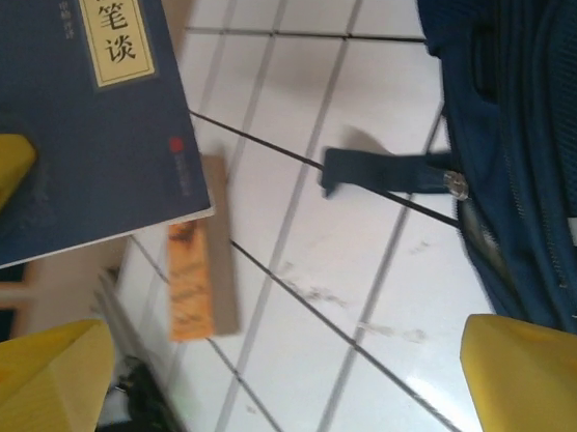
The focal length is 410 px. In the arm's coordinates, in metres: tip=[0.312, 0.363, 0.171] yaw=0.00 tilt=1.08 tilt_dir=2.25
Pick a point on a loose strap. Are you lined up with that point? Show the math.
Loose strap: at (381, 171)
Going straight down, the gripper lands at: (543, 319)
Gap right in the picture: about -0.076 m
Gap up in the picture: about 0.092 m
Picture right, in the arm's axes = (cos(yaw), sin(yaw)) = (cos(0.00), sin(0.00)) = (1.000, 0.000)
Picture up, in the arm's axes = (-sin(yaw), cos(yaw)) = (0.000, 1.000)
Move = gap right * picture right + gap up * picture up = -0.076 * (1.000, 0.000) + 0.092 * (0.000, 1.000) = (-0.076, 0.092) m
Goal = tip + move = (0.312, 0.363) + (-0.076, 0.092) = (0.236, 0.455) m
Length of the move = sqrt((-0.076)^2 + 0.092^2) = 0.119 m
Lined up (within 0.02 m)? 0.119 >= 0.02, so no
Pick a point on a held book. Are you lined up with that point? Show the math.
Held book: at (59, 90)
Going straight down, the gripper lands at: (543, 319)
Gap right in the picture: about -0.135 m
Gap up in the picture: about 0.115 m
Picture right, in the arm's axes = (cos(yaw), sin(yaw)) = (cos(0.00), sin(0.00)) = (1.000, 0.000)
Picture up, in the arm's axes = (-sin(yaw), cos(yaw)) = (0.000, 1.000)
Move = gap right * picture right + gap up * picture up = -0.135 * (1.000, 0.000) + 0.115 * (0.000, 1.000) = (-0.135, 0.115) m
Goal = tip + move = (0.312, 0.363) + (-0.135, 0.115) = (0.177, 0.478) m
Length of the move = sqrt((-0.135)^2 + 0.115^2) = 0.177 m
Lined up (within 0.02 m)? 0.177 >= 0.02, so no
